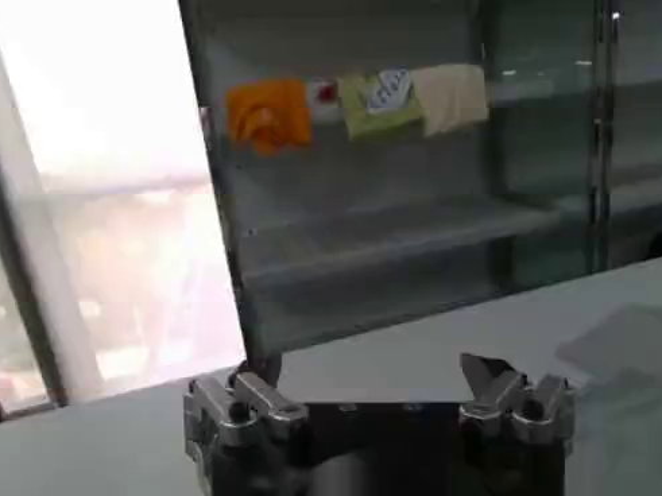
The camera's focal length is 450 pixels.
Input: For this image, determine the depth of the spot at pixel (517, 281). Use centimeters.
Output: 164.7 centimeters
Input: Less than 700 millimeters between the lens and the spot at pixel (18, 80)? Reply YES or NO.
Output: NO
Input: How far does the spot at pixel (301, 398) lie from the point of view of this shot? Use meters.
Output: 0.451 meters
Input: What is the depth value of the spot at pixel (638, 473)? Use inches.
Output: 12.1 inches
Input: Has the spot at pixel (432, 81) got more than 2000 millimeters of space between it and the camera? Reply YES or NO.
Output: NO
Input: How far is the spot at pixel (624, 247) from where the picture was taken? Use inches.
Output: 68.9 inches
